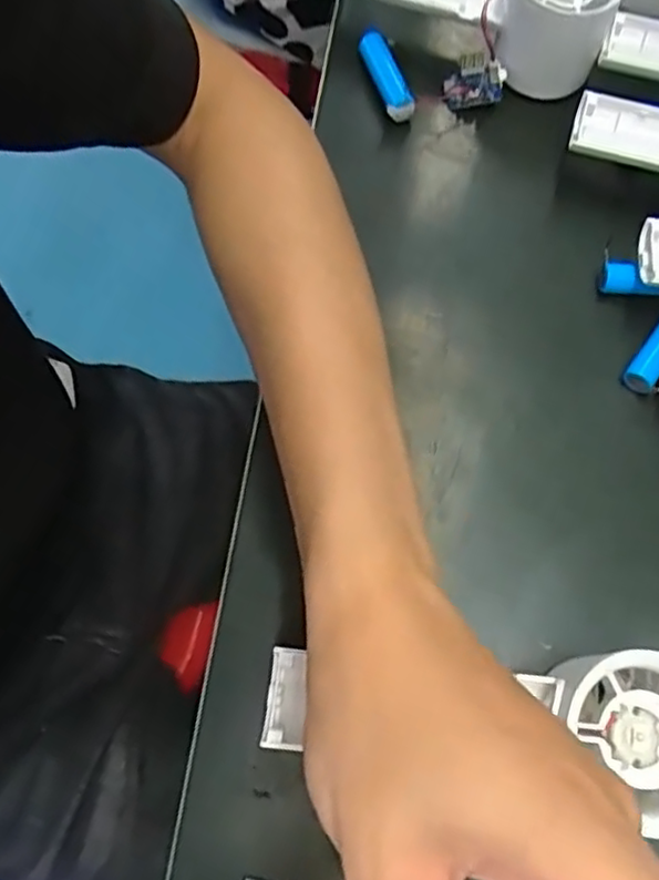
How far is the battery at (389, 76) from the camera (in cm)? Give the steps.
Edge pixels: (365, 31), (408, 121)
Real size ~ 5.3 cm
Apparent size = sqrt((408 - 365)**2 + (121 - 31)**2) = 100 px
Focal length ~ 700 px
Distance = focal length * real size / apparent size = 700 * 5.3 / 100 = 37.1 cm
